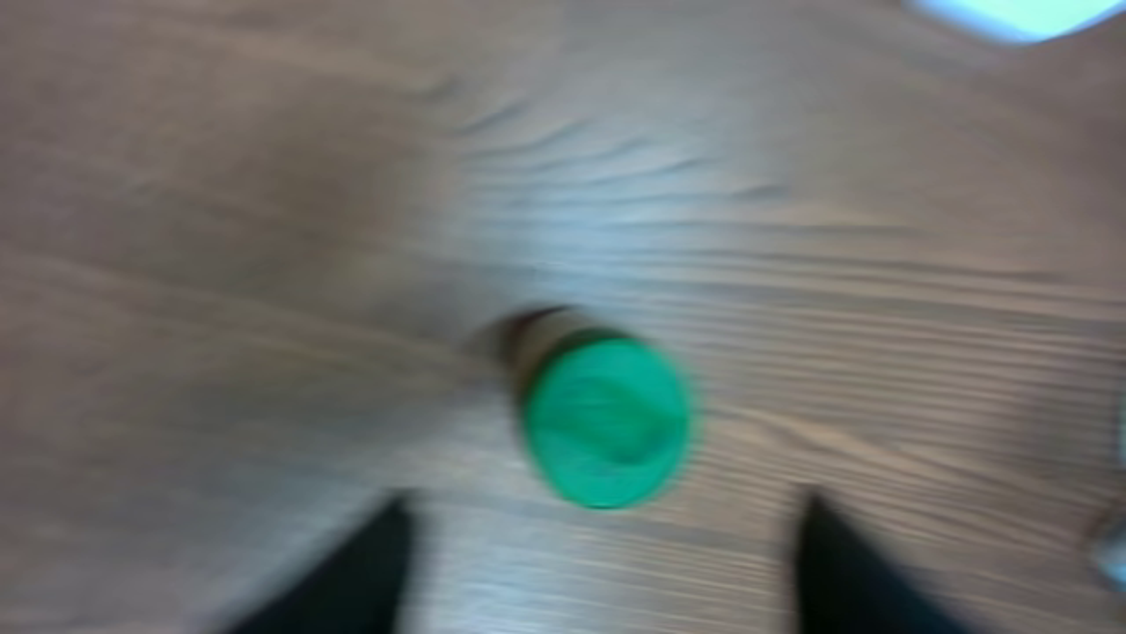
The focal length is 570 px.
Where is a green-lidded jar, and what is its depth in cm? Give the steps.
Pixel: (604, 398)
Endpoints: (522, 422), (687, 386)
Span in the image = sqrt((687 - 522)**2 + (422 - 386)**2) = 169 px
Real span ~ 6.3 cm
Distance = focal length * real span / span in the image = 570 * 6.3 / 169 = 21.2 cm
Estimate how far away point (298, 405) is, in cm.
27.0
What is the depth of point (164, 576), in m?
0.270
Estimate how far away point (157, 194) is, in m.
0.248
